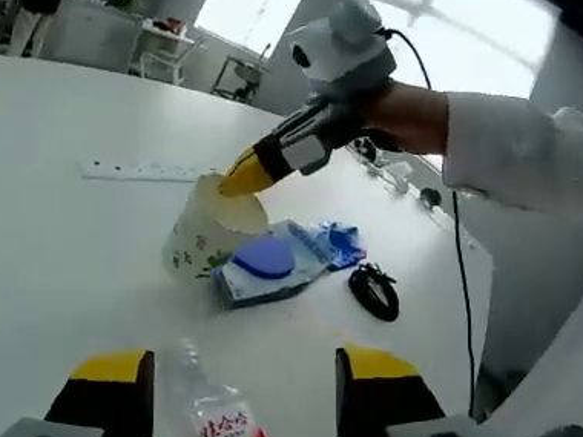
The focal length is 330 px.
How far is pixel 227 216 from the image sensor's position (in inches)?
9.82

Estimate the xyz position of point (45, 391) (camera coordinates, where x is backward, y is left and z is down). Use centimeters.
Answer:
(-15.1, 16.4, 12.5)

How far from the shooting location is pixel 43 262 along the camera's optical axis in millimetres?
232

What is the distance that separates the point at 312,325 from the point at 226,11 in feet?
14.494

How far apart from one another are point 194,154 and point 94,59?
109.5 cm

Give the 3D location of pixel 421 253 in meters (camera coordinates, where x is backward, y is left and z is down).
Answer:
(-0.872, -0.374, 0.101)

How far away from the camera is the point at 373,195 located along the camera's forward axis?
1.108m

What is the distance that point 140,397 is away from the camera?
2.91 inches

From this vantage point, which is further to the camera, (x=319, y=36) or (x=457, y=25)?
(x=457, y=25)

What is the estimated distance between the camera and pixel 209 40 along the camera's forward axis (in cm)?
374.6

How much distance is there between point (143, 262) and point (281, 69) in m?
3.207

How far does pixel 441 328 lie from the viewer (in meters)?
0.557

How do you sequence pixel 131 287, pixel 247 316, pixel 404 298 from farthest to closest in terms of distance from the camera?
1. pixel 404 298
2. pixel 247 316
3. pixel 131 287

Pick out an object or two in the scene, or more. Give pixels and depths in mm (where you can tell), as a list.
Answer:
- blue packet (273, 267): 412 mm
- white power strip (135, 172): 441 mm
- crushed clear bottle (221, 434)
- pale paper cup (201, 241): 249 mm

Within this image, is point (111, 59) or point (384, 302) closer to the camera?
point (384, 302)

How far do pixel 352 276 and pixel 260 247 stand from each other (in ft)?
0.577

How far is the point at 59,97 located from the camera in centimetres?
50.1

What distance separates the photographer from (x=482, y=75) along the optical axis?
202.3 cm
